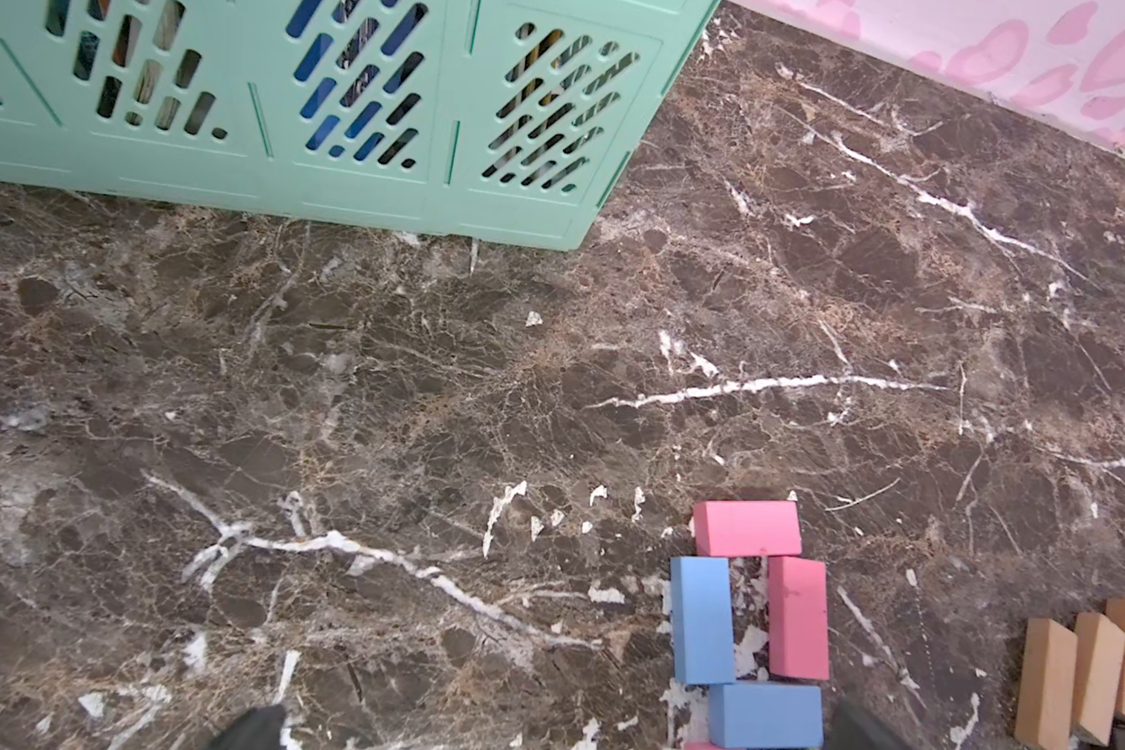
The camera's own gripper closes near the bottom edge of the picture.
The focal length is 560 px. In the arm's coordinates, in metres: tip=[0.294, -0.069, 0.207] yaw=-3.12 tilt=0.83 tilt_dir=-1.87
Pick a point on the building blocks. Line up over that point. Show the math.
Building blocks: pixel (762, 713)
Going straight down, the gripper lands at: (426, 655)
Error right in the image ≈ 0.171 m
Error up in the image ≈ -0.030 m
Image right, in the arm's axes = (cos(yaw), sin(yaw)) = (cos(-3.12), sin(-3.12)) = (-1.000, -0.022)
Image up, in the arm's axes = (-sin(yaw), cos(yaw)) = (0.022, -1.000)
Move = error right × image right + error up × image up = 0.171 × (-1.000, -0.022) + (-0.030) × (0.022, -1.000) = (-0.172, 0.026) m
Goal = tip + move = (0.294, -0.069) + (-0.172, 0.026) = (0.122, -0.043) m
Length of the move = √((-0.172)² + 0.026²) = 0.174 m
Lined up already (within 0.02 m)? 0.174 ≥ 0.02, so no
